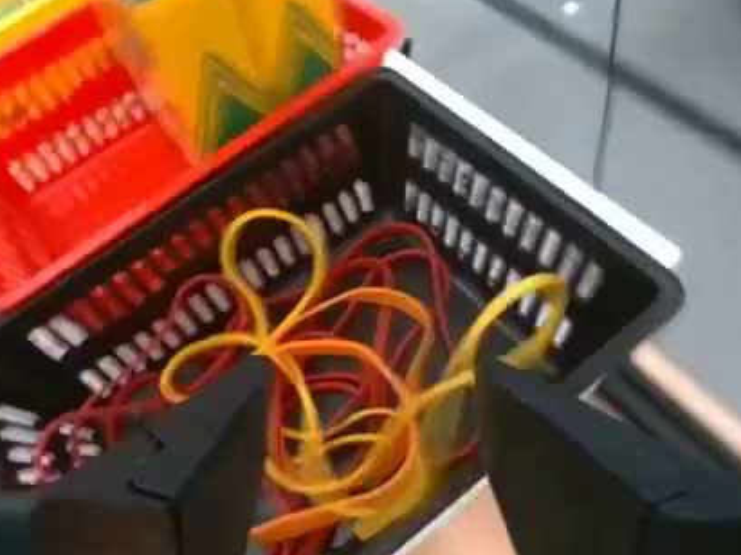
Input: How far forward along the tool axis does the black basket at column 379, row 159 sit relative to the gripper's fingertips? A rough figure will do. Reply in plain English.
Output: Along the tool axis, the black basket at column 379, row 159 sits beyond the tool tip by 10 centimetres.
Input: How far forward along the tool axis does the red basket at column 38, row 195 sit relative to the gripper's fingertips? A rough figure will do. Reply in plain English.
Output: Along the tool axis, the red basket at column 38, row 195 sits beyond the tool tip by 15 centimetres.
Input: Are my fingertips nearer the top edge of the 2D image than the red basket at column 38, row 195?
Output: No.
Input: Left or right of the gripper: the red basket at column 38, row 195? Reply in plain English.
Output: The side of the gripper that the red basket at column 38, row 195 is on is the left.
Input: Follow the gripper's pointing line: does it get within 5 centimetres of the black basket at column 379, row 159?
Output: yes
